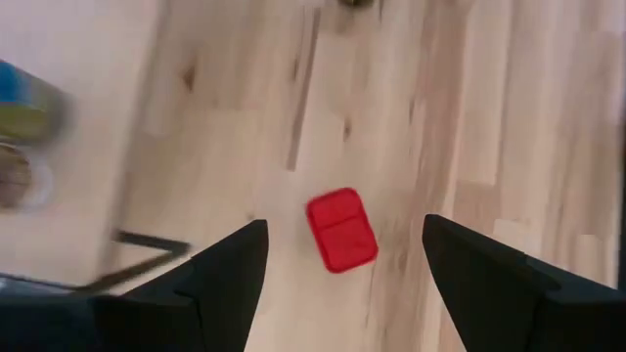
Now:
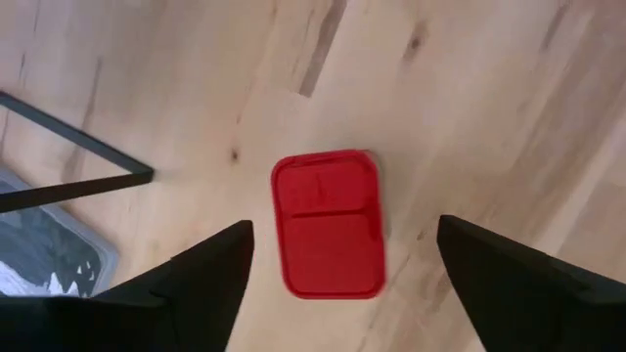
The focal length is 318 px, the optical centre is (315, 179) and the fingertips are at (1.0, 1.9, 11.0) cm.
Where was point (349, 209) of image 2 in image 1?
[350, 216]
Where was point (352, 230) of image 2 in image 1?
[354, 227]
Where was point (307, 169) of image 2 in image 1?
[325, 201]
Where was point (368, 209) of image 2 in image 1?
[360, 214]
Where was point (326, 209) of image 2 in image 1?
[339, 219]
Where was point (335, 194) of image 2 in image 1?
[342, 210]
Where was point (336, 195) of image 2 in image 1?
[343, 210]
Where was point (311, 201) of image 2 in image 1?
[331, 217]
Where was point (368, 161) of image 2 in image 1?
[353, 191]
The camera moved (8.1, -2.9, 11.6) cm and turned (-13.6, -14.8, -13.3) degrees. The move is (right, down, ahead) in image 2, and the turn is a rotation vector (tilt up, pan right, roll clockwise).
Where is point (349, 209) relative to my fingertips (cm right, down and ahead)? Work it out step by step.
Match in image 1: (350, 216)
Lens distortion: small
Corrected for the turn = (350, 216) rotated by (13.6, 14.8, 13.3) degrees = (436, 158)
Disparity in x = 436 − 349 = 87 px
Pixels from centre = 436 − 315 = 121 px
Depth = (focal length × move right − pixels from centre × move ahead) / disparity = (318 × 8.1 − 121 × 11.6) / 87 = (2575.8 − 1403.6) / 87 = 1172.2 / 87 = 13.5 cm
Right of the camera = (x − centre x) × depth / focal length = (349 − 315) × 13.5 / 318 = 1.4 cm
Down from the camera = (y − centre y) × depth / focal length = (209 − 179) × 13.5 / 318 = 1.3 cm
From the fingertips = (right, down, depth) − fingertips = (1.4, 1.3, 13.5) − (1.0, 1.9, 11.0) = (0.4, -0.6, 2.5) cm
Between the fingers? no
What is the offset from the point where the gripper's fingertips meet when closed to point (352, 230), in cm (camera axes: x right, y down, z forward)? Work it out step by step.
Match in image 1: (354, 227)
Lens distortion: small
Corrected for the turn = (354, 227) rotated by (13.6, 14.8, 13.3) degrees = (437, 170)
Disparity in x = 437 − 352 = 85 px
Pixels from centre = 437 − 315 = 122 px
Depth = (focal length × move right − pixels from centre × move ahead) / disparity = (318 × 8.1 − 122 × 11.6) / 85 = (2575.8 − 1415.2) / 85 = 1160.6 / 85 = 13.7 cm
Right of the camera = (x − centre x) × depth / focal length = (352 − 315) × 13.7 / 318 = 1.6 cm
Down from the camera = (y − centre y) × depth / focal length = (230 − 179) × 13.7 / 318 = 2.2 cm
From the fingertips = (right, down, depth) − fingertips = (1.6, 2.2, 13.7) − (1.0, 1.9, 11.0) = (0.6, 0.3, 2.7) cm
Between the fingers? no
